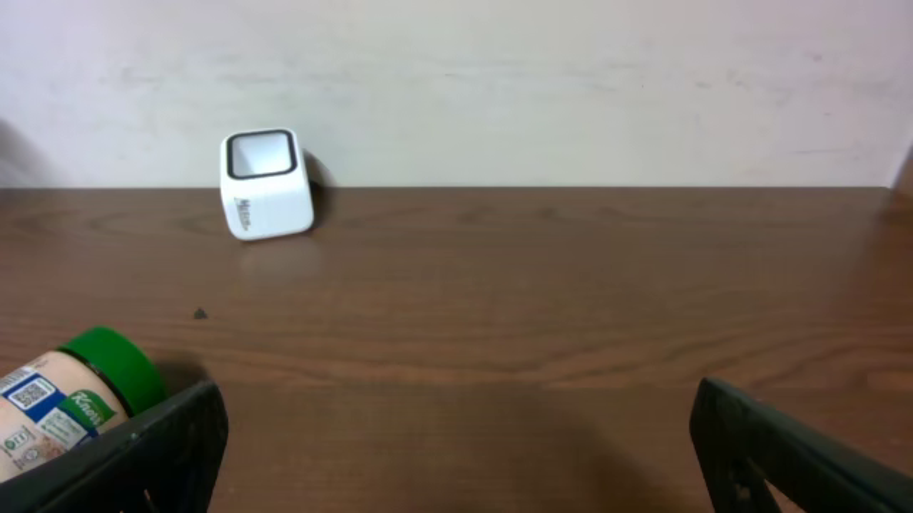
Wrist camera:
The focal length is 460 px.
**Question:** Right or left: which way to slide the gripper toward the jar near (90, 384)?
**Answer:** left

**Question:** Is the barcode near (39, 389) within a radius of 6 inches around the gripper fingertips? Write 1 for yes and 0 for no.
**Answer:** 0

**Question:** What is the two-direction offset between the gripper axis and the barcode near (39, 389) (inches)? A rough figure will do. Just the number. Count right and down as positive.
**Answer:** -8, 3

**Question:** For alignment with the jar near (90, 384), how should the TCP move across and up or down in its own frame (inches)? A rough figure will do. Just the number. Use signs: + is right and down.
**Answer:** -8, 4

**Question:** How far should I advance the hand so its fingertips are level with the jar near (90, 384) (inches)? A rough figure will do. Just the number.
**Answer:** 5

